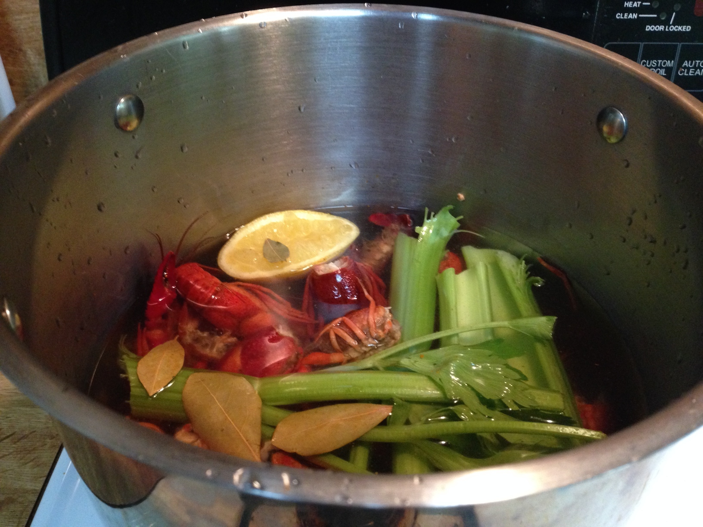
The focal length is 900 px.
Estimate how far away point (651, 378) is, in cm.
40.7
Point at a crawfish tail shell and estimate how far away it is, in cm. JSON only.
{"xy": [213, 298], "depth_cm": 43.4}
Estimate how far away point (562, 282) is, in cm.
46.2
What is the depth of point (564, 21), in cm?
44.6
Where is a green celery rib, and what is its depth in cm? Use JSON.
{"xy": [287, 390], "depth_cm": 37.5}
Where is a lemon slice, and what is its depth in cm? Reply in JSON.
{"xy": [290, 233], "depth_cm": 47.9}
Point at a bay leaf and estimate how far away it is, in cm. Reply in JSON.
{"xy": [328, 426], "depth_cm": 33.6}
